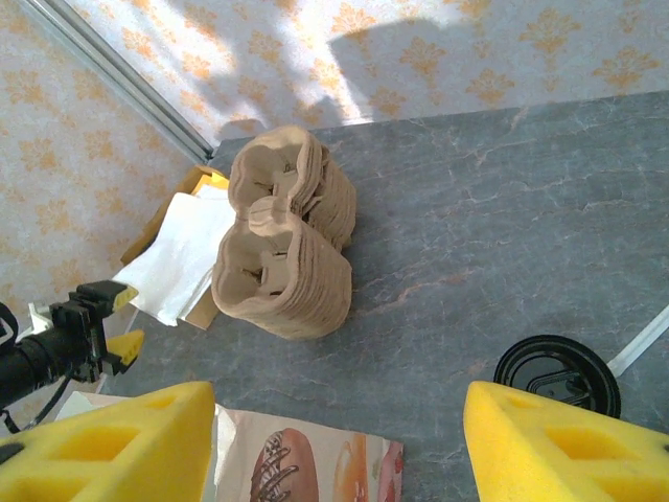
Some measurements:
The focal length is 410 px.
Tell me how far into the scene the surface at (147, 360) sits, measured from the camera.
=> 610 mm.
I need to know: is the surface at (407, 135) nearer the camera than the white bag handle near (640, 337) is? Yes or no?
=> No.
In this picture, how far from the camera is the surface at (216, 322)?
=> 583 mm.
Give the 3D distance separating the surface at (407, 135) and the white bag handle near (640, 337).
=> 376 mm.
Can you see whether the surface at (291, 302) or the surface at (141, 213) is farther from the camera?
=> The surface at (141, 213).
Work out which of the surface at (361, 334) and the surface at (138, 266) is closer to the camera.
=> The surface at (361, 334).
